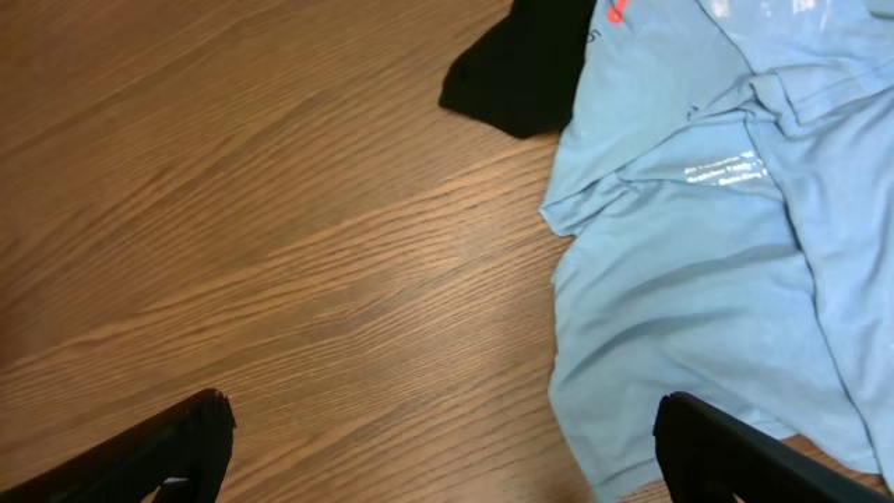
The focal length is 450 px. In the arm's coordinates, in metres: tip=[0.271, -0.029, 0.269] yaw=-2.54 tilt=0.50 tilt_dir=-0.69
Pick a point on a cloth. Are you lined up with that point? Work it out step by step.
Cloth: pixel (510, 83)
Going straight down, the gripper lands at: (495, 308)
Gap right in the image ≈ 0.012 m
Gap up in the image ≈ 0.182 m
Image right, in the arm's axes = (cos(yaw), sin(yaw)) = (cos(-2.54), sin(-2.54)) = (-0.824, -0.566)
Image up, in the arm's axes = (-sin(yaw), cos(yaw)) = (0.566, -0.824)
Move = gap right × image right + gap up × image up = 0.012 × (-0.824, -0.566) + 0.182 × (0.566, -0.824) = (0.093, -0.157) m
Goal = tip + move = (0.271, -0.029) + (0.093, -0.157) = (0.364, -0.186) m
Distance to move = √(0.093² + (-0.157)²) = 0.182 m
Lined up (within 0.02 m)? 0.182 ≥ 0.02, so no
